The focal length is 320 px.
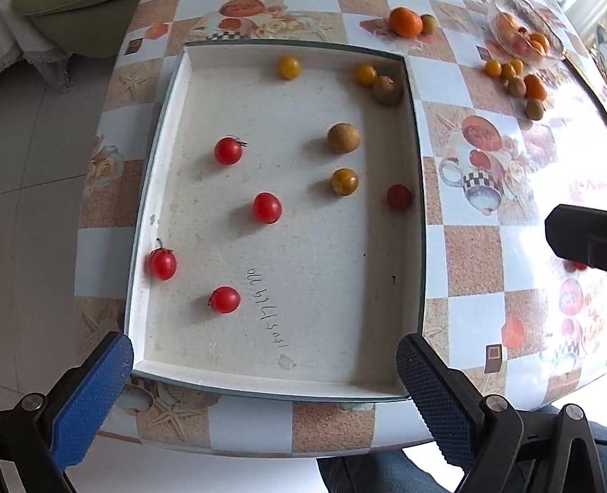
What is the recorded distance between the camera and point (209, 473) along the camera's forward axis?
712 millimetres

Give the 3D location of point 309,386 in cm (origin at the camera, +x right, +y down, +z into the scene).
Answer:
(0.6, 10.3, 22.1)

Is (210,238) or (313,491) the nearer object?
(210,238)

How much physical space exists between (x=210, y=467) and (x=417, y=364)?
2.944ft

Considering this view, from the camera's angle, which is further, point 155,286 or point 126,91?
point 126,91

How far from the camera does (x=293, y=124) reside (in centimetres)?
26.5

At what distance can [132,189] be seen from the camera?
25.1cm

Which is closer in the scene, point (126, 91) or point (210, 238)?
point (210, 238)

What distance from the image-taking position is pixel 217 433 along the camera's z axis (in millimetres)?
219

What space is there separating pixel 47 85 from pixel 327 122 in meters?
1.336

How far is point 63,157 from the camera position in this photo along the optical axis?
0.827 meters

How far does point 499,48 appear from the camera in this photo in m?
0.311

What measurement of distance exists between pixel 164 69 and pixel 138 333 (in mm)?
262

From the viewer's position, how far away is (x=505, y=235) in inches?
10.47

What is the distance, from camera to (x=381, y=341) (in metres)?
0.238

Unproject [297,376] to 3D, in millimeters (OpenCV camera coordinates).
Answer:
(-3, 99, 229)

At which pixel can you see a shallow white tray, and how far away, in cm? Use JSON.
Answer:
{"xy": [414, 252], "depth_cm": 23.6}

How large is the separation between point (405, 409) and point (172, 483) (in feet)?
2.843
